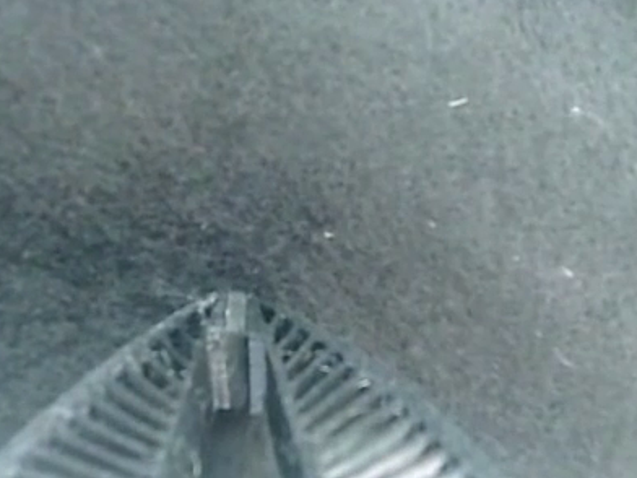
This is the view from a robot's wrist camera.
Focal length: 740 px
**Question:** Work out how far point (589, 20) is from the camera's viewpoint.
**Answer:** About 14.0 cm.

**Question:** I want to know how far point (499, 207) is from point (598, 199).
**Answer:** Just about 2.0 cm.

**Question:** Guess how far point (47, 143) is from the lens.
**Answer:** It's 11.9 cm away.

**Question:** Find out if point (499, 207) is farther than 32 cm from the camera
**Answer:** no

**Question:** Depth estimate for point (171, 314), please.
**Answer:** 12.4 cm from the camera.

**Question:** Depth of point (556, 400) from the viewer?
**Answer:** 14.2 cm, roughly.

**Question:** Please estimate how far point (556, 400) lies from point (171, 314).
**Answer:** The distance is about 7.3 cm.

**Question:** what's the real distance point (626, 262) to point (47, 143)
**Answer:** The distance is about 10.8 cm.

